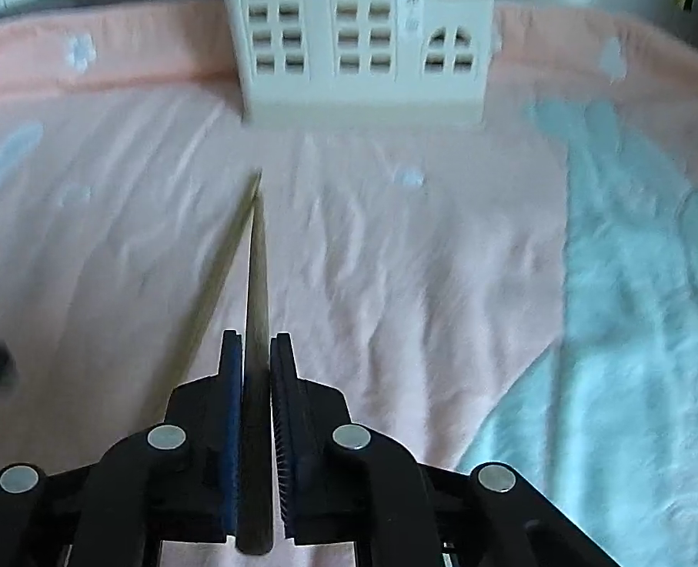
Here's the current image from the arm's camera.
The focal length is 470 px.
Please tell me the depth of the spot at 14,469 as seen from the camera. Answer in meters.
0.060 m
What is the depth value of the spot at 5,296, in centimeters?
22.3 cm
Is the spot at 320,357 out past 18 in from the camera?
no
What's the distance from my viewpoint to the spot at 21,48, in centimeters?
38.3 cm
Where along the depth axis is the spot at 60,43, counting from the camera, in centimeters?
39.2 cm
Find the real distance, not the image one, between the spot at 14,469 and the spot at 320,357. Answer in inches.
6.0 in
